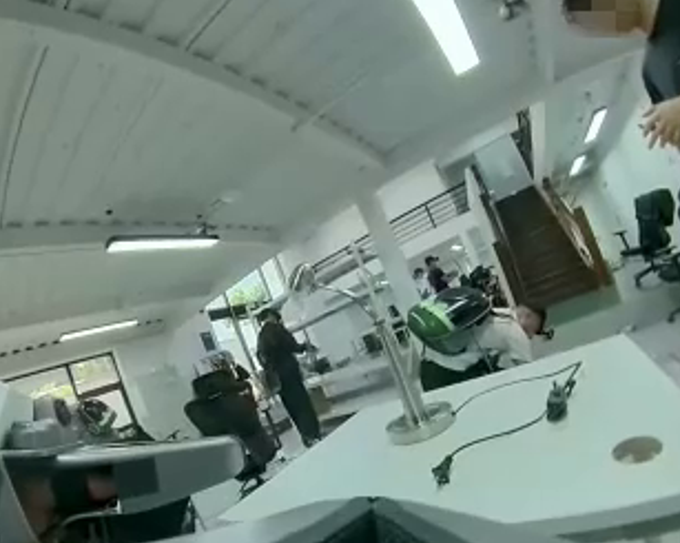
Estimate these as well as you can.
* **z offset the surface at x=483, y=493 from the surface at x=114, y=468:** 0.18 m
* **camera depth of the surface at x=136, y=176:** 2.58 m
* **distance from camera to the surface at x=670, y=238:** 2.71 m
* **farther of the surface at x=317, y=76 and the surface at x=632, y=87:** the surface at x=632, y=87
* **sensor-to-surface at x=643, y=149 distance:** 3.16 m
